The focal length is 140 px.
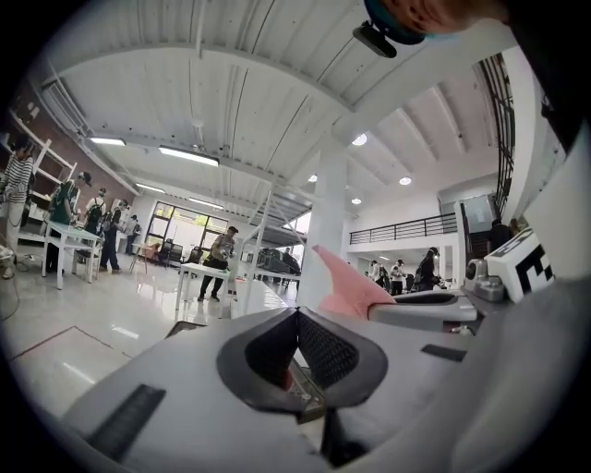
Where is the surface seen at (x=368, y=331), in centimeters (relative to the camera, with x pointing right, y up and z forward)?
(4.0, -5.2, 6.2)

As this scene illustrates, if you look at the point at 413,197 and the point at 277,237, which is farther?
the point at 413,197

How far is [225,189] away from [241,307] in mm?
3593

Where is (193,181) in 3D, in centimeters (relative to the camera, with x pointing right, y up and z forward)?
(-302.5, 160.4, 336.4)

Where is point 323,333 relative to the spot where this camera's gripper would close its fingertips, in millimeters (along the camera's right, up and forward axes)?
(9, -6, -36)

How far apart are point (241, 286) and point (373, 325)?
7.716 ft

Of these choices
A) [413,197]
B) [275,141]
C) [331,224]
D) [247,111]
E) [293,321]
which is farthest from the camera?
[413,197]

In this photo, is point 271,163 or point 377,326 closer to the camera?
point 377,326

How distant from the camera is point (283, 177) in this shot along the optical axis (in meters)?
2.868

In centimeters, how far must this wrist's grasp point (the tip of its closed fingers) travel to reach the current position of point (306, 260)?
114.7

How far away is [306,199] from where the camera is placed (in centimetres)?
152.5

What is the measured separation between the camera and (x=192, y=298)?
7.661 ft

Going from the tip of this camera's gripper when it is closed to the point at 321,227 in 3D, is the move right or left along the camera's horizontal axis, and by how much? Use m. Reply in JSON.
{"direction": "right", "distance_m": 0.210}

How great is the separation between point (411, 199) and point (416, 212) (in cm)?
65.0

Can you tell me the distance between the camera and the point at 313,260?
114.1 cm

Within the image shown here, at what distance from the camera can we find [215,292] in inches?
107.08

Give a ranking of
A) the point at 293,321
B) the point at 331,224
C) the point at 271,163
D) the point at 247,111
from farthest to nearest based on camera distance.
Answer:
the point at 271,163, the point at 247,111, the point at 331,224, the point at 293,321

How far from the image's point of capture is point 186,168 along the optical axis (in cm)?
278.8

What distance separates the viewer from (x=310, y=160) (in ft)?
6.253

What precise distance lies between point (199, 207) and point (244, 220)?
1901 mm

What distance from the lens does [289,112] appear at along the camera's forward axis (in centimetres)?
142.4

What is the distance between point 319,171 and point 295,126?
86.2 cm

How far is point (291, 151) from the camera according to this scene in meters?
2.109

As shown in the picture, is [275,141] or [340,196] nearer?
[340,196]

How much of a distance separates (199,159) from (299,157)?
1764 mm

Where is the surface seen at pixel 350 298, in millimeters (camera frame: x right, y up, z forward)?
(63, -73, 147)

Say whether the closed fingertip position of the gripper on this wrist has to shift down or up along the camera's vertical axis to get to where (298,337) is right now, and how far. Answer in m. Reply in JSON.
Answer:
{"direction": "down", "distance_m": 0.030}
